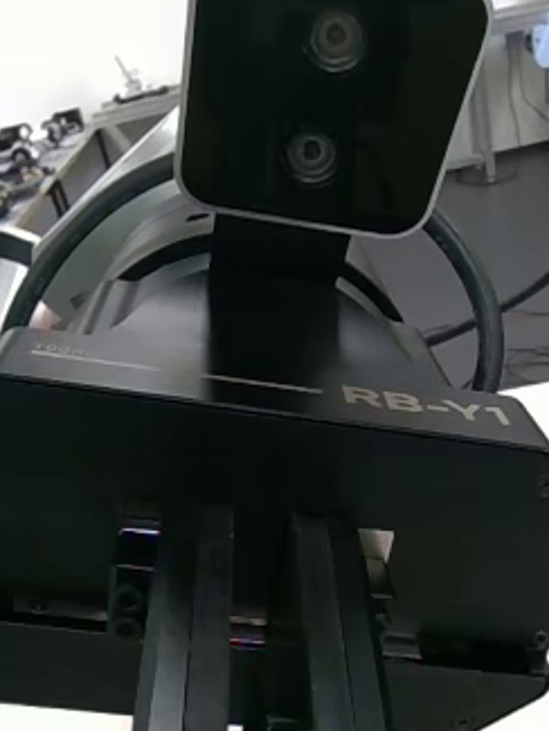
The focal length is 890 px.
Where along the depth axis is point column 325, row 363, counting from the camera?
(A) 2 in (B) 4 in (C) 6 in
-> C
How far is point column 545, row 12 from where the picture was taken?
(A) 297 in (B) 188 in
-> B
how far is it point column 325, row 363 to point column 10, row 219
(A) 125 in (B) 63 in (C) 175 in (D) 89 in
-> A
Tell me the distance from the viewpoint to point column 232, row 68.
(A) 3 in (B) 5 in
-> B
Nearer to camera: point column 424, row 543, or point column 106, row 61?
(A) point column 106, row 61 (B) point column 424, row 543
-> B
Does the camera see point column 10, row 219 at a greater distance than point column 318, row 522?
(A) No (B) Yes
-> B
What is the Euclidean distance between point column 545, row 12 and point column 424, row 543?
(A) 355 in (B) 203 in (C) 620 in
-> B
